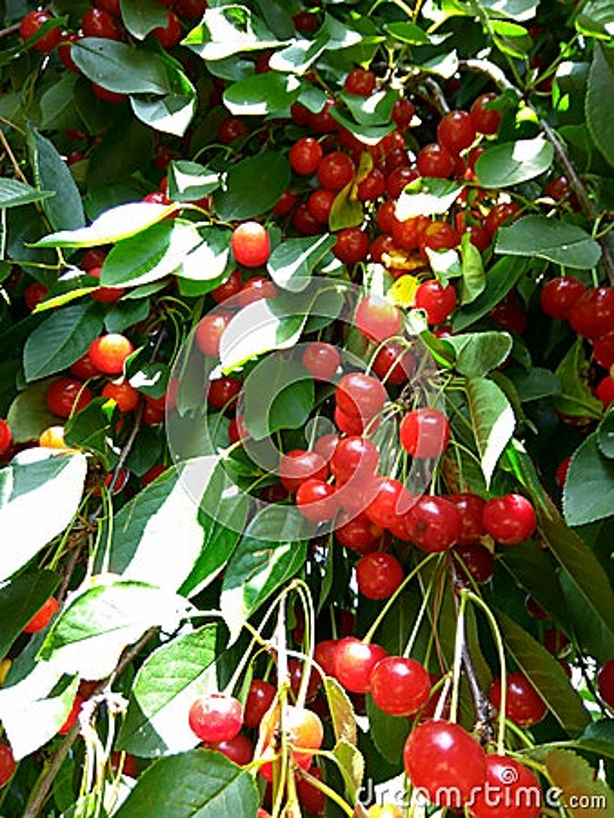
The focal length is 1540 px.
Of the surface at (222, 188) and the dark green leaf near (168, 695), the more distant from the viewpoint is the surface at (222, 188).
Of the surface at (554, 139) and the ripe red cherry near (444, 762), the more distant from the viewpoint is the surface at (554, 139).
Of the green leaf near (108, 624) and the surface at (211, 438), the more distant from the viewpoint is the surface at (211, 438).
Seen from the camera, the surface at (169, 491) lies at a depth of 20 inches.
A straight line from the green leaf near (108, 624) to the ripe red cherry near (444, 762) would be 4 inches long.
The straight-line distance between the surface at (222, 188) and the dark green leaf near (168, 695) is 8 inches.
